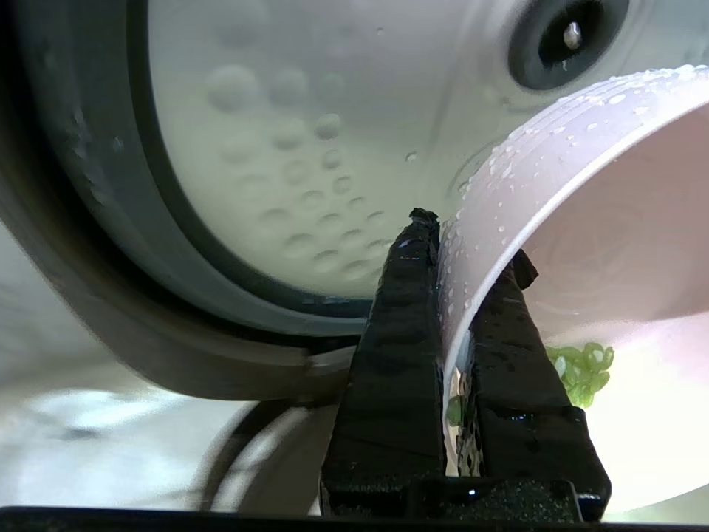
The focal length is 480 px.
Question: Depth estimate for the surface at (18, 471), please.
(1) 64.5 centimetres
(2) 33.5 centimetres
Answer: 2

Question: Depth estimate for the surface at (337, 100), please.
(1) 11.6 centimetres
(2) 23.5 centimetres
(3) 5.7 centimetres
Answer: 1

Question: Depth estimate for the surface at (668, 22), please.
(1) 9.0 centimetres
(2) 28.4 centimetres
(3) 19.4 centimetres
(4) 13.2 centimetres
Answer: 4

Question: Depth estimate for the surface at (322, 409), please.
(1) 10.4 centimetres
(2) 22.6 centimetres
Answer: 2

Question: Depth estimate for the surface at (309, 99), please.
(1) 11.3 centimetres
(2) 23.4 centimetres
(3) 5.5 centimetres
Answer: 1

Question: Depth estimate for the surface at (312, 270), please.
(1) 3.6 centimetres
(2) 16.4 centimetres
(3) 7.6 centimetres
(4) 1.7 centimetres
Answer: 2

